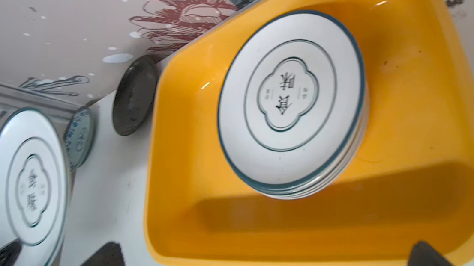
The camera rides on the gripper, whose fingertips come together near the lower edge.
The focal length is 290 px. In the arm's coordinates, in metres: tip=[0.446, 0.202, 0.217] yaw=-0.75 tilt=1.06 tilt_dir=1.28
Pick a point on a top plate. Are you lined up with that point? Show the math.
Top plate: at (291, 98)
Going straight down, the gripper lands at: (415, 240)
Error right in the image ≈ -0.087 m
Error up in the image ≈ 0.130 m
Image right, in the arm's axes = (cos(yaw), sin(yaw)) = (cos(-0.75), sin(-0.75)) = (0.732, -0.682)
Image up, in the arm's axes = (-sin(yaw), cos(yaw)) = (0.682, 0.732)
Move = error right · image right + error up · image up = -0.087 · (0.732, -0.682) + 0.130 · (0.682, 0.732) = (0.025, 0.154) m
New position = tip + move = (0.446, 0.202) + (0.025, 0.154) = (0.471, 0.356) m
Length of the move = √(0.025² + 0.154²) = 0.156 m
Lined up (within 0.02 m)? 0.156 ≥ 0.02, so no
